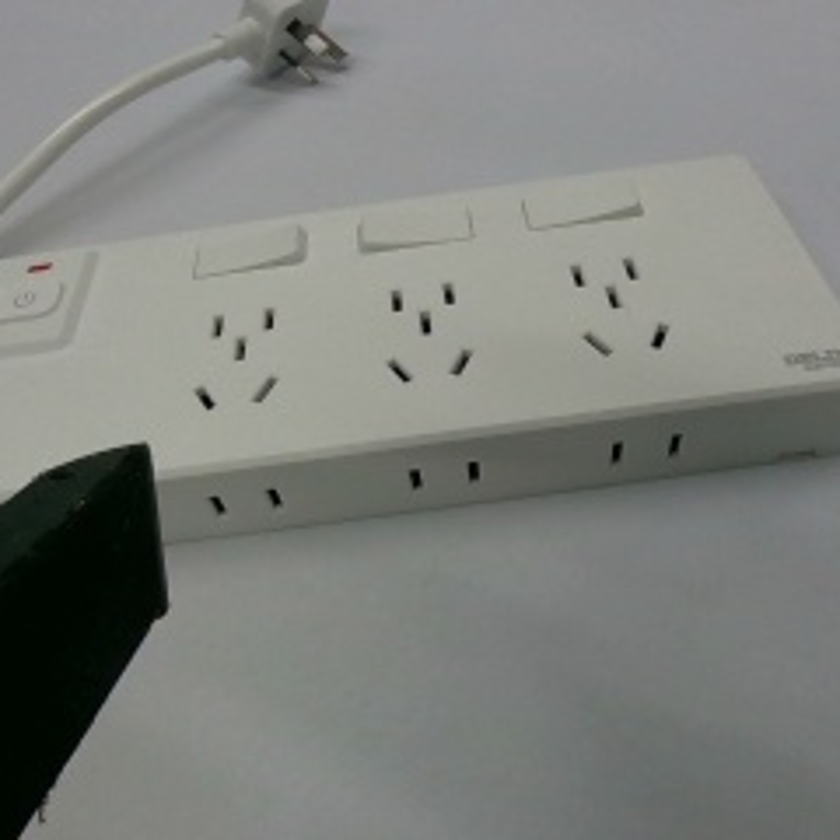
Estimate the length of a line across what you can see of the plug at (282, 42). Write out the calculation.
True size: about 3.7 cm
Opposite edges: (243, 42), (337, 42)
Apparent size = 337 - 243 = 94 px
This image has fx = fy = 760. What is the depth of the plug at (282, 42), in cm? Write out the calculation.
Depth = focal length * true size / apparent size = 760 * 3.7 / 94 = 29.9 cm
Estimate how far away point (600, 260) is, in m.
0.185
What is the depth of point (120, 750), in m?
0.147
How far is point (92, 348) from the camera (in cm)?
18.4
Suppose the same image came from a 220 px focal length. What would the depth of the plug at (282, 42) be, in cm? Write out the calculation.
Depth = focal length * true size / apparent size = 220 * 3.7 / 94 = 8.7 cm
